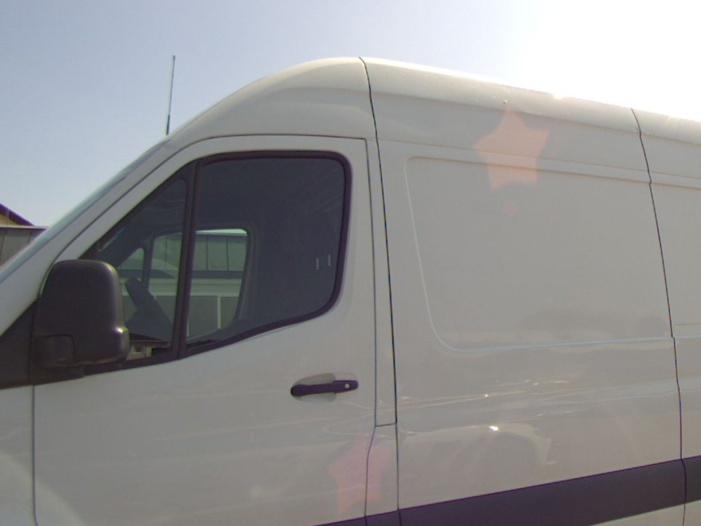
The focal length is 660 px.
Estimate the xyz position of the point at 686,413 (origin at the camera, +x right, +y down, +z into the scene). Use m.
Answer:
(1.65, 0.71, 2.99)

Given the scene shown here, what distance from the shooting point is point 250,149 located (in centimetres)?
251

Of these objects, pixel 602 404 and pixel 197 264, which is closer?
pixel 197 264

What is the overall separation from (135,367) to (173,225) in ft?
1.52

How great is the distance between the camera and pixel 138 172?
2.44 metres

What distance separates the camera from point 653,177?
3.23m

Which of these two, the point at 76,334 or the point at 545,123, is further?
the point at 545,123

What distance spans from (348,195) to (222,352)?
748 millimetres

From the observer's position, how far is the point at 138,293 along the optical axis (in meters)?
2.32

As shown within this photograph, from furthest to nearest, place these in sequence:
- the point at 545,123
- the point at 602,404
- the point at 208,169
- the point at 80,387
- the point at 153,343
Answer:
the point at 545,123, the point at 602,404, the point at 208,169, the point at 153,343, the point at 80,387

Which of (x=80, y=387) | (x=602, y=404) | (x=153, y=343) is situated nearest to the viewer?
(x=80, y=387)

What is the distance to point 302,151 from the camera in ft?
8.36

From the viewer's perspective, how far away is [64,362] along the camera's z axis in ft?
6.58

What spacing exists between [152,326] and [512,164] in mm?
1621

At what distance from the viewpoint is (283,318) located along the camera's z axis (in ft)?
8.13

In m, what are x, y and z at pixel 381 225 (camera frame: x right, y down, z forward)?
(0.13, -0.14, 2.59)

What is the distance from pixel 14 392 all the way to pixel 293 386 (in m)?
0.81

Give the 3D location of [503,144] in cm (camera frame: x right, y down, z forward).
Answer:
(69, -52, 293)

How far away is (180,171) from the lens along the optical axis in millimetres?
2385

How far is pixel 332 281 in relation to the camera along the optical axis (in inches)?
97.3

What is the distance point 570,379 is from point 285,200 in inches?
55.8

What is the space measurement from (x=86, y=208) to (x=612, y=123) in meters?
2.41

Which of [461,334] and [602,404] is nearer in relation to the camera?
[461,334]
